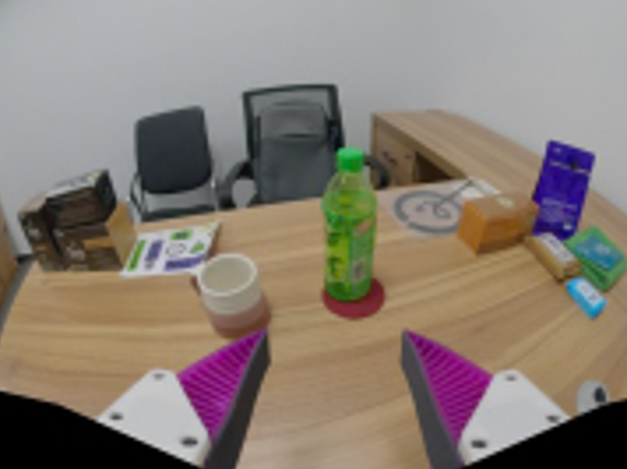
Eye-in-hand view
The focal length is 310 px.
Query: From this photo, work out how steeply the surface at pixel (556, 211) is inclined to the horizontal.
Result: 62°
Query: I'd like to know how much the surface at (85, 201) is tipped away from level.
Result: 89°
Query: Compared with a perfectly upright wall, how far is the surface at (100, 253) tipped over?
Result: 0°
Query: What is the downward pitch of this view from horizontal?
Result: 35°
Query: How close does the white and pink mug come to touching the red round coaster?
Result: 3 in
